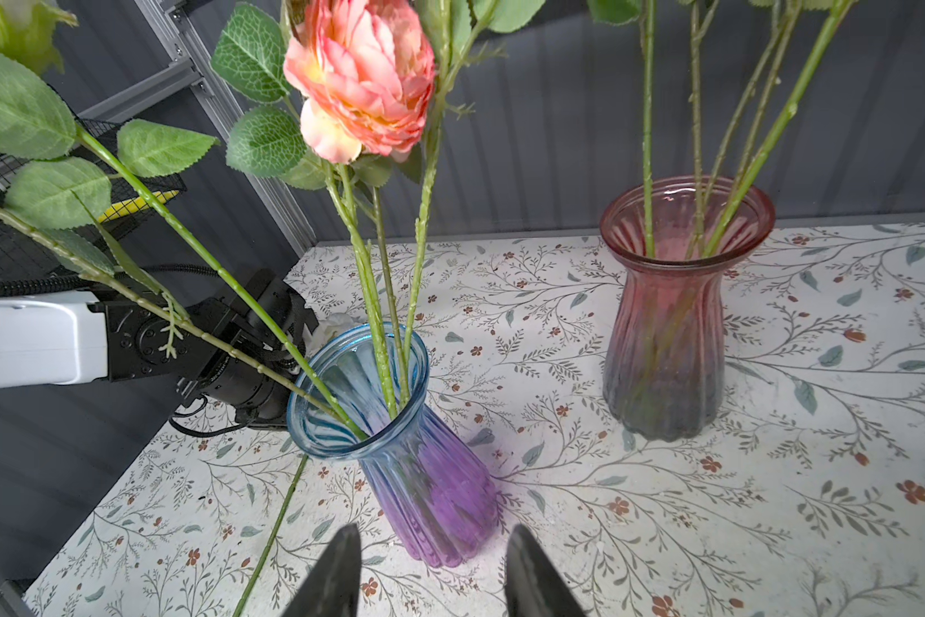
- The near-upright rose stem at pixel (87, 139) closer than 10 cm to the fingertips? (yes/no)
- no
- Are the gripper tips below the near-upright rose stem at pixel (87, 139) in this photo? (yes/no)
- yes
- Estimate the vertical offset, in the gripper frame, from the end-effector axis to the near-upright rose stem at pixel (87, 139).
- 8.2 cm up
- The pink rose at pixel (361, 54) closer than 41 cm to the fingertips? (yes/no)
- yes
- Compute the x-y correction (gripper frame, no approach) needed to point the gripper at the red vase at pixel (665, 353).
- 18.7 cm right and 6.3 cm down
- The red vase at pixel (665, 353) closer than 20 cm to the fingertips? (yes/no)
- no
